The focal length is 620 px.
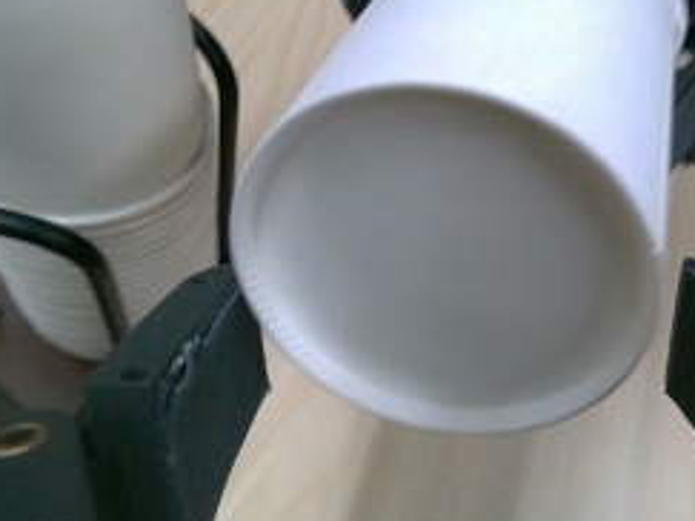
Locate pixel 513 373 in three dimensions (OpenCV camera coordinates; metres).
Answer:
(0.028, 0.019, 0.103)

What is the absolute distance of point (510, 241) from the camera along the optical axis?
7.5 cm

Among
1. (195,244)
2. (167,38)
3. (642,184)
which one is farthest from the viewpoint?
(195,244)

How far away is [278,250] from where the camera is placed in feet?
0.279

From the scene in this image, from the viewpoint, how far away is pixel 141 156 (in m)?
0.167

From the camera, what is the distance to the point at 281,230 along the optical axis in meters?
0.083

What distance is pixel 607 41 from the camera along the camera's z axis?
0.083 metres

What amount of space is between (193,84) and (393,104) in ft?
0.396

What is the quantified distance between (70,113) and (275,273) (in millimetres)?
87

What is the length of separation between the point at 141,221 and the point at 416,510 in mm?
160

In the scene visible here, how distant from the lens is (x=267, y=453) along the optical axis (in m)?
0.256

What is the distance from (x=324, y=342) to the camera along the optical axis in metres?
0.090

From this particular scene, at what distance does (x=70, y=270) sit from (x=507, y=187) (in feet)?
0.515

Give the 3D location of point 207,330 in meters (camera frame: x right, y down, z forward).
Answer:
(-0.018, 0.009, 0.081)

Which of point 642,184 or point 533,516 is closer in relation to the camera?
point 642,184

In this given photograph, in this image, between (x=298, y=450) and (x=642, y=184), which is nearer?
(x=642, y=184)

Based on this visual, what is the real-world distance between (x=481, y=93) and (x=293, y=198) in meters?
0.028

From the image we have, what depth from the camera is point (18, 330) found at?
0.255 meters

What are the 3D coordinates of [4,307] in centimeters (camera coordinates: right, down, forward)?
(-13.5, 1.9, 25.9)

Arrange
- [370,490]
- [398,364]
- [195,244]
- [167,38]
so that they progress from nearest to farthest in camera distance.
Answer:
[398,364] < [167,38] < [195,244] < [370,490]

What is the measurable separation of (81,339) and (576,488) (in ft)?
0.701

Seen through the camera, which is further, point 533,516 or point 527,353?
point 533,516

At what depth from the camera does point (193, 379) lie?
0.075m
